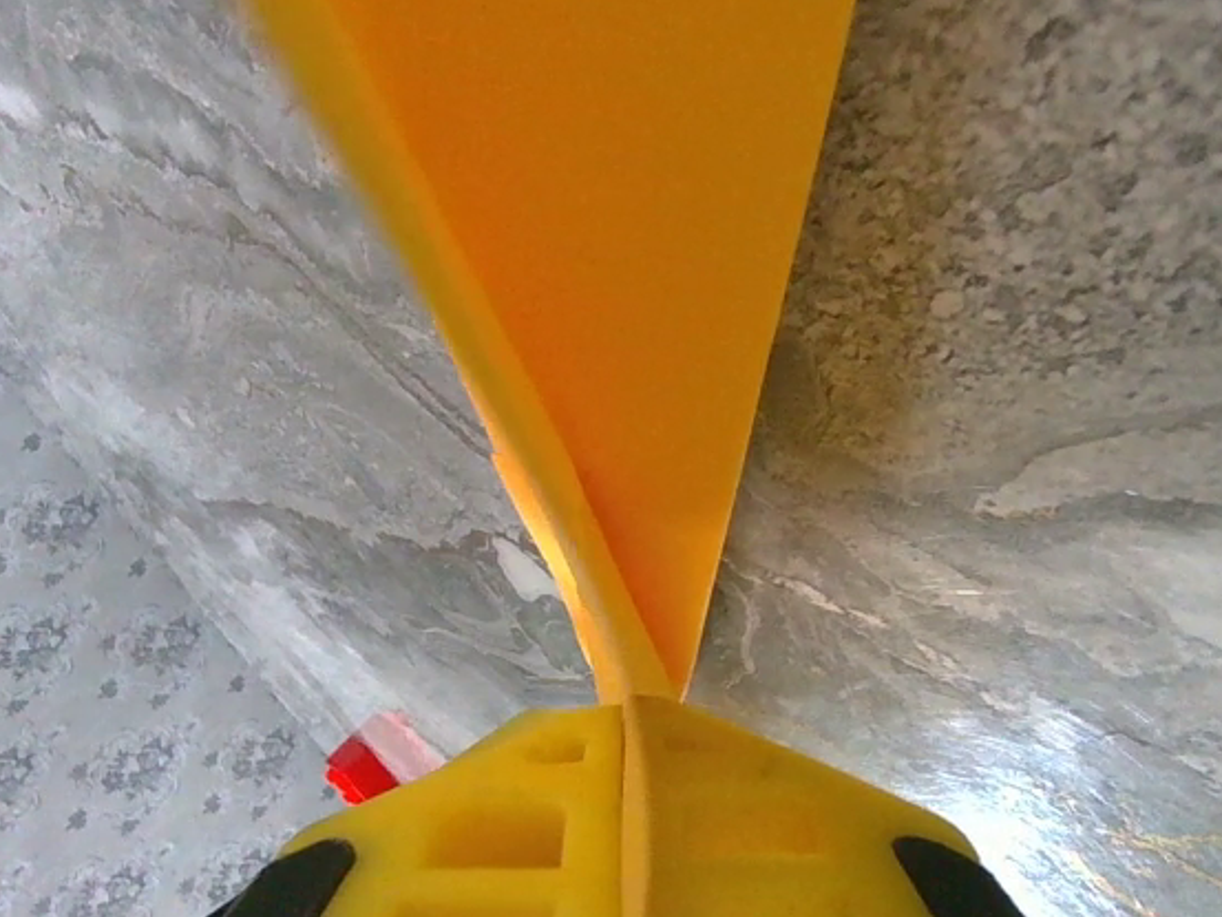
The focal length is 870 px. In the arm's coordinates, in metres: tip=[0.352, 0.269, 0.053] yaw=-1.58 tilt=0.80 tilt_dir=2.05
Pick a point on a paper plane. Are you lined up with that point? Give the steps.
Paper plane: pixel (613, 177)
Going straight down, the gripper lands at: (805, 543)
Gap right in the image ≈ -0.023 m
Gap up in the image ≈ 0.049 m
Image right, in the arm's axes = (cos(yaw), sin(yaw)) = (cos(-1.58), sin(-1.58)) = (-0.009, -1.000)
Image up, in the arm's axes = (-sin(yaw), cos(yaw)) = (1.000, -0.009)
Move = gap right × image right + gap up × image up = -0.023 × (-0.009, -1.000) + 0.049 × (1.000, -0.009) = (0.049, 0.023) m
Target = tip + move = (0.352, 0.269) + (0.049, 0.023) = (0.401, 0.292) m
Length of the move = √(0.049² + 0.023²) = 0.054 m
Lined up (within 0.02 m)? 0.054 ≥ 0.02, so no
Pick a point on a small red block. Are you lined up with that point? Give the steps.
Small red block: pixel (372, 765)
Going straight down, the gripper lands at: (805, 543)
Gap right in the image ≈ -0.219 m
Gap up in the image ≈ -0.389 m
Image right, in the arm's axes = (cos(yaw), sin(yaw)) = (cos(-1.58), sin(-1.58)) = (-0.009, -1.000)
Image up, in the arm's axes = (-sin(yaw), cos(yaw)) = (1.000, -0.009)
Move = gap right × image right + gap up × image up = -0.219 × (-0.009, -1.000) + (-0.389) × (1.000, -0.009) = (-0.387, 0.223) m
Target = tip + move = (0.352, 0.269) + (-0.387, 0.223) = (-0.035, 0.492) m
Length of the move = √((-0.387)² + 0.223²) = 0.447 m
Lined up (within 0.02 m)? 0.447 ≥ 0.02, so no
